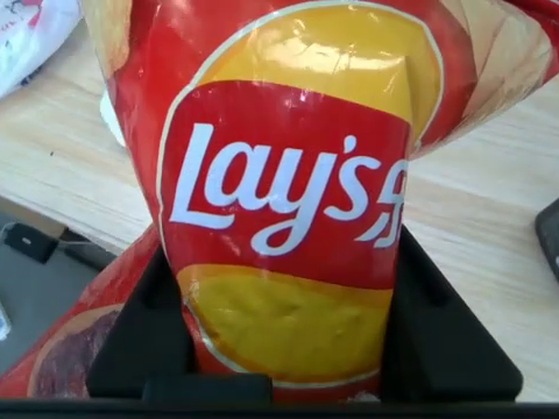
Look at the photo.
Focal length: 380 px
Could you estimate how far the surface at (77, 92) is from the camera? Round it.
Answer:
40 centimetres
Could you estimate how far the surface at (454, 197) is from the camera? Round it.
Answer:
31 centimetres
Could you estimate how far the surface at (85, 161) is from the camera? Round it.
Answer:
36 centimetres
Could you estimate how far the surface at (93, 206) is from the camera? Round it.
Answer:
34 centimetres
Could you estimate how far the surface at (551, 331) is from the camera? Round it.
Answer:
27 centimetres
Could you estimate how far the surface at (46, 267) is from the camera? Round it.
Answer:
137 centimetres
